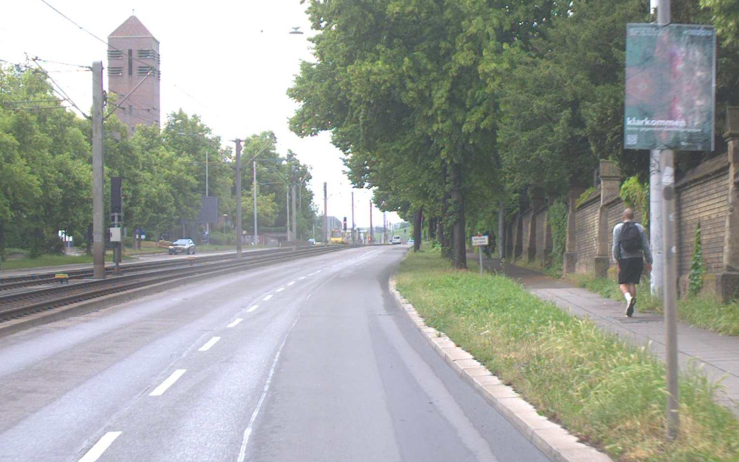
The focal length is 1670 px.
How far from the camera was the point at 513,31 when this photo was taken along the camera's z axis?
180 feet

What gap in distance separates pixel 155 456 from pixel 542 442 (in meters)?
2.85

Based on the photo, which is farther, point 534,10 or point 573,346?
point 534,10

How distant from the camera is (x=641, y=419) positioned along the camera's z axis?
11278 millimetres

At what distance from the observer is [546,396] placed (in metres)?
14.6

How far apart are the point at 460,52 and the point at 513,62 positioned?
239 cm

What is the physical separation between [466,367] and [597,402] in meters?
5.89

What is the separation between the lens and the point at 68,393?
16.8 m

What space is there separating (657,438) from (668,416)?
2.10 ft

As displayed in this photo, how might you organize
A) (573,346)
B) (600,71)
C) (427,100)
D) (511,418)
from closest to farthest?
1. (511,418)
2. (573,346)
3. (600,71)
4. (427,100)

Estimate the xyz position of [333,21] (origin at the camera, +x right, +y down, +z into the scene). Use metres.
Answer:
(-1.25, -7.09, 56.88)

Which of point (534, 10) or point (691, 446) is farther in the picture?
point (534, 10)

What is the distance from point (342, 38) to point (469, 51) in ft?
20.7

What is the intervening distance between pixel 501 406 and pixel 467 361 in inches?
203

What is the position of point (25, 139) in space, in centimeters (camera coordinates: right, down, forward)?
(-1640, -432, 7931)

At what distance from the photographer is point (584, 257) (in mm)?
50387

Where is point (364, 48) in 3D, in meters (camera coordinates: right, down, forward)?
(-0.17, -6.45, 59.47)

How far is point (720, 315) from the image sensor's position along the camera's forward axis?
2404cm

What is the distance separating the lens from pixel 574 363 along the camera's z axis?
56.6ft

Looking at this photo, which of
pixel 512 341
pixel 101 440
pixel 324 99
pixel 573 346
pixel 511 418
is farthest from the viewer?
pixel 324 99

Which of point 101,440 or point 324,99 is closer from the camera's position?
point 101,440

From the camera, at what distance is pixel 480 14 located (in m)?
55.2

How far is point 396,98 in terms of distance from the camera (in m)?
56.1
